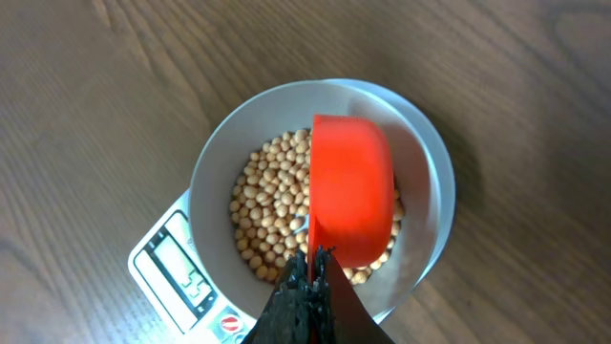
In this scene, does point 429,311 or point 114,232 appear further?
point 114,232

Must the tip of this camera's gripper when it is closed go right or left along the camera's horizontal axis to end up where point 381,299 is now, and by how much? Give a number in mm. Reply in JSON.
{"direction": "right", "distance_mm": 36}

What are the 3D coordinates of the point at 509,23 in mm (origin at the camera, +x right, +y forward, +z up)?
(158, 235, 112)

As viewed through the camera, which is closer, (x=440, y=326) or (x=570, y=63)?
(x=440, y=326)

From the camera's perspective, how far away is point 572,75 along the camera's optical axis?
0.219 m

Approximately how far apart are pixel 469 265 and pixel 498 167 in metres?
0.070

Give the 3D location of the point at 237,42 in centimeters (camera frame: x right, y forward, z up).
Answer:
(-5.7, 27.1, 11.2)

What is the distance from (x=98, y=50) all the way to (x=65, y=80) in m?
0.043

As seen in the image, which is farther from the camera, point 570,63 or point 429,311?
point 570,63

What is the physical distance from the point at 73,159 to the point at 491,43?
359mm

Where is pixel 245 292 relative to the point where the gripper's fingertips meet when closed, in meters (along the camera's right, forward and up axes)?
(-0.028, 0.057, -0.025)

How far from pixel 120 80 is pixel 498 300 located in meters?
0.347

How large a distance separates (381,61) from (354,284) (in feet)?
0.560

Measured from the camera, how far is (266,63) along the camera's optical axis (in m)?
0.262

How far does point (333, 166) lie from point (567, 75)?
0.728ft

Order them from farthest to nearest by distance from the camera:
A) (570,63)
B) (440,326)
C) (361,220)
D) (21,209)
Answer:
1. (21,209)
2. (570,63)
3. (440,326)
4. (361,220)

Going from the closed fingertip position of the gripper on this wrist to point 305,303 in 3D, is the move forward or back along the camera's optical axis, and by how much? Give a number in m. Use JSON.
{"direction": "back", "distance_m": 0.023}

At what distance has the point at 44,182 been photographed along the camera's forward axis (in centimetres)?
27.2

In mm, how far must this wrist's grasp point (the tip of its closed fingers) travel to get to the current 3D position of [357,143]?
51

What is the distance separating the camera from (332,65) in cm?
25.1

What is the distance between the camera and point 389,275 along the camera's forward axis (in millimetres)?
152

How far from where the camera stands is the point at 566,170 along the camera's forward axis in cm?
20.6

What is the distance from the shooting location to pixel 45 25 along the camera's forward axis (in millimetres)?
314

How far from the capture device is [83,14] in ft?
1.012

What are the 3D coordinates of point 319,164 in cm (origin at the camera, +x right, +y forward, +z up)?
(0.6, 10.5, 0.2)

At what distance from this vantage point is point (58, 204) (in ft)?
0.868

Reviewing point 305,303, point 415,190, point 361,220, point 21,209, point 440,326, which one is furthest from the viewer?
point 21,209
